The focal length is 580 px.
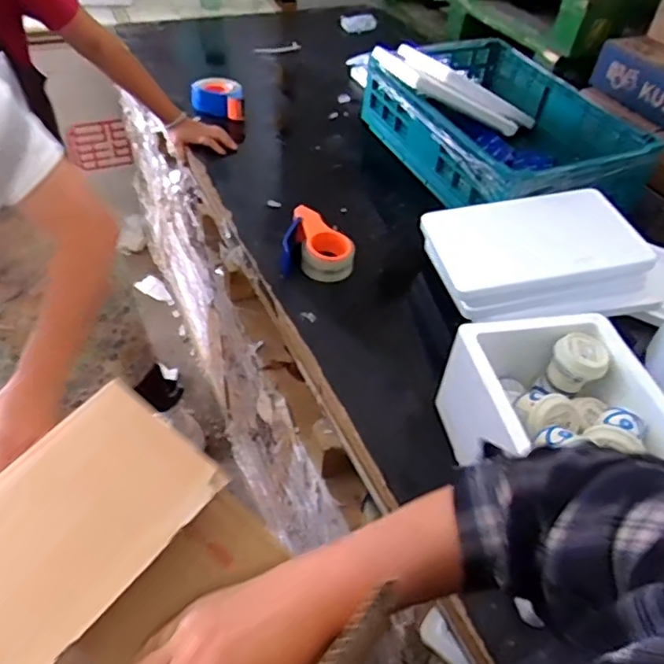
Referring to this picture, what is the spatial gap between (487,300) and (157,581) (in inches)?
27.03

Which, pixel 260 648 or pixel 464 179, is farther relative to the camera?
pixel 464 179

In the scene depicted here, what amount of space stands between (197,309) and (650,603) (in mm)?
1450

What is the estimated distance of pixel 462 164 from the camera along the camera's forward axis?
1.173 m

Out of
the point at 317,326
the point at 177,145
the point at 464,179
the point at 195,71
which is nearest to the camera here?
the point at 317,326

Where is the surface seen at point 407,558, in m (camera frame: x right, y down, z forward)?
(0.053, 0.160, 0.412)

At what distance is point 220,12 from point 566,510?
2.124 metres

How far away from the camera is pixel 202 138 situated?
1.325 m

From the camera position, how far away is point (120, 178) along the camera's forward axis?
85.34 inches

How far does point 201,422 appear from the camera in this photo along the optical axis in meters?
1.765

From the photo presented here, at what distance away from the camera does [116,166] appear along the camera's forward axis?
2.132 m

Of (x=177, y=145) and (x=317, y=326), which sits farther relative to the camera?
(x=177, y=145)

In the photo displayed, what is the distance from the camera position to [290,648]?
38.5 cm

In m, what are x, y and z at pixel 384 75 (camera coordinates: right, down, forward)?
(0.120, -0.591, 1.335)

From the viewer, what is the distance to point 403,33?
188.1 centimetres

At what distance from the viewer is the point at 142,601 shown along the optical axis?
44.7 centimetres

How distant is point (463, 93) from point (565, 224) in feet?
1.442

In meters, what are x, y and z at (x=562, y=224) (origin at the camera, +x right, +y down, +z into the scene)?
(0.407, -0.190, 1.026)

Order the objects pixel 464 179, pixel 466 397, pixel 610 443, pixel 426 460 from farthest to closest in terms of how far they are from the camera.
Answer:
pixel 464 179 → pixel 426 460 → pixel 466 397 → pixel 610 443

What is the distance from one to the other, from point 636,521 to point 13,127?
0.772 meters

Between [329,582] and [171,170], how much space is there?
50.85 inches

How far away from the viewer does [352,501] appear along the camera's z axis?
89.2 cm
